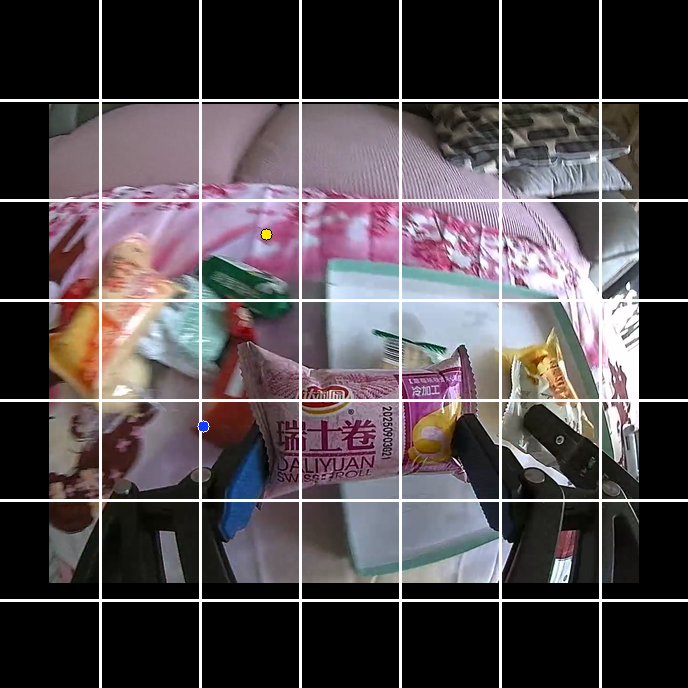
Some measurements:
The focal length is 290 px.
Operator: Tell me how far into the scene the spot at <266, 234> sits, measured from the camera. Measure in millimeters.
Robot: 273 mm
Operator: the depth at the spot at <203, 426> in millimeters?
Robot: 161 mm
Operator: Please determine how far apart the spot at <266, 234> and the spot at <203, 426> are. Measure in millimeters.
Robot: 196 mm
